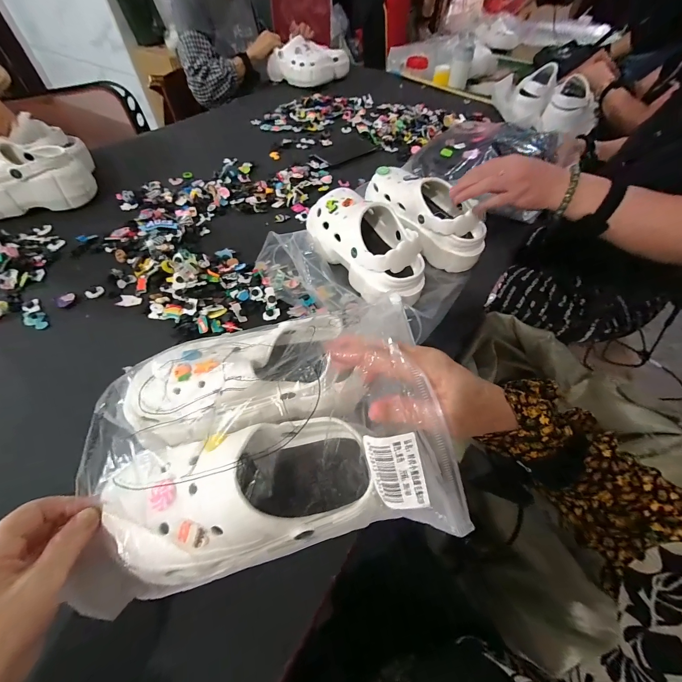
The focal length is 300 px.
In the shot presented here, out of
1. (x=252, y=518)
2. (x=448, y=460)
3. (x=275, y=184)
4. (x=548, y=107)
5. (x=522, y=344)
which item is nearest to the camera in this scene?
(x=448, y=460)

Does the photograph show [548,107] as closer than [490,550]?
No

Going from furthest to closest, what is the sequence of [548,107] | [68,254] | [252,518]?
[548,107], [68,254], [252,518]

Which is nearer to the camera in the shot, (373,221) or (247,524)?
(247,524)

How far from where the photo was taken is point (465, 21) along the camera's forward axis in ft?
6.522

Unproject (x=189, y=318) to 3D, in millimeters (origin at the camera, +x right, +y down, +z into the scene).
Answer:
(-226, -33, 454)

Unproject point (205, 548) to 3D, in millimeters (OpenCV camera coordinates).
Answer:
(-104, 159, 233)

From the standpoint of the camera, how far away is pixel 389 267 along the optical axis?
16.83 inches

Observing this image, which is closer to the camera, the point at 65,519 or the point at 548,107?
the point at 65,519

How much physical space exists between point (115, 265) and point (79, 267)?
0.195ft

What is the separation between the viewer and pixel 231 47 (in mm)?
1102

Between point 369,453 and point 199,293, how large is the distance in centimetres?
38.4

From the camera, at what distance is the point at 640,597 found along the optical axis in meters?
0.212

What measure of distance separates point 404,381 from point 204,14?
1.449 metres

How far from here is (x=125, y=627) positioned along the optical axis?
25.2 cm

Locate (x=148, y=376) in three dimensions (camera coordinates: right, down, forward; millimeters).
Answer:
(-194, 36, 306)

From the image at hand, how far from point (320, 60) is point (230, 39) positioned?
352 millimetres

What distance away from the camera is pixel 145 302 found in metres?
0.477

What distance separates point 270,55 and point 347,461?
4.655 ft

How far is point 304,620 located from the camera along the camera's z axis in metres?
0.469

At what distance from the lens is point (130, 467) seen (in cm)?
24.3

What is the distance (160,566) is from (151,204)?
0.632 meters

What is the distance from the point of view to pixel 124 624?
252mm
